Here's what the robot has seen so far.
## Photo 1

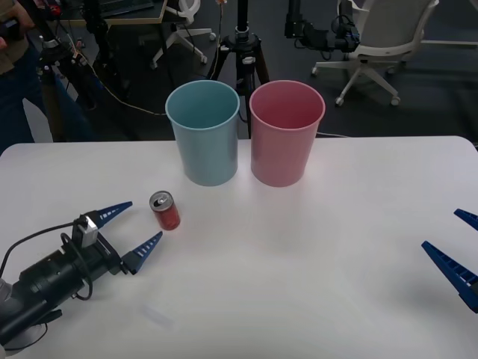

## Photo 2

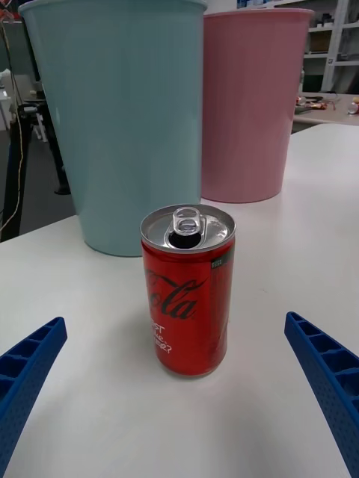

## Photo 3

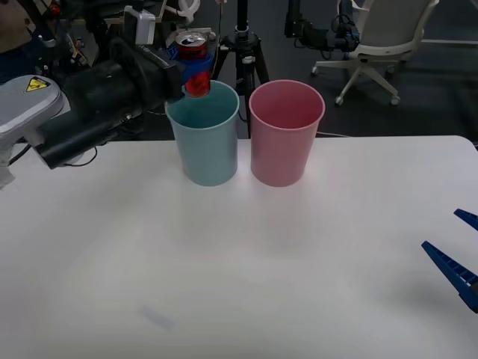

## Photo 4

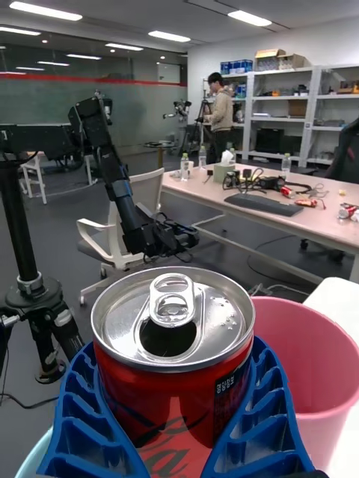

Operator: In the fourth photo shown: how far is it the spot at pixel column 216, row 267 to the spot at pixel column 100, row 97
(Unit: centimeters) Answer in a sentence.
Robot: The spot at pixel column 100, row 97 lies at a distance from the spot at pixel column 216, row 267 of about 228.9 cm.
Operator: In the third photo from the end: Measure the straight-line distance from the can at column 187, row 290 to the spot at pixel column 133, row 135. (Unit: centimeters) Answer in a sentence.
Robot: A straight line from the can at column 187, row 290 to the spot at pixel column 133, row 135 would be 15.6 cm long.
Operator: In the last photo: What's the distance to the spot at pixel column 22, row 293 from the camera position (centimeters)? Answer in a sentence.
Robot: Seen from the camera, the spot at pixel column 22, row 293 lies at a depth of 54.9 cm.
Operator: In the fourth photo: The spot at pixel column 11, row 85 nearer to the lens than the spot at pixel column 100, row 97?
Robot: no
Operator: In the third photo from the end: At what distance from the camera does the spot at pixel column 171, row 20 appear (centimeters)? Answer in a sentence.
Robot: Seen from the camera, the spot at pixel column 171, row 20 lies at a depth of 21.7 cm.
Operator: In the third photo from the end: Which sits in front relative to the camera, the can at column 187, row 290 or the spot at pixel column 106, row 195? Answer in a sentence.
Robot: Depth-wise, of the can at column 187, row 290 and the spot at pixel column 106, row 195, the nearer is the can at column 187, row 290.
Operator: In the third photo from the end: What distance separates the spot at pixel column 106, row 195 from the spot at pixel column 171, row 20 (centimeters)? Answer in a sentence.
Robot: The actual distance between the spot at pixel column 106, row 195 and the spot at pixel column 171, row 20 is close to 15.1 cm.
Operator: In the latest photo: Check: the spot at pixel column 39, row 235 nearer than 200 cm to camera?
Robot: no
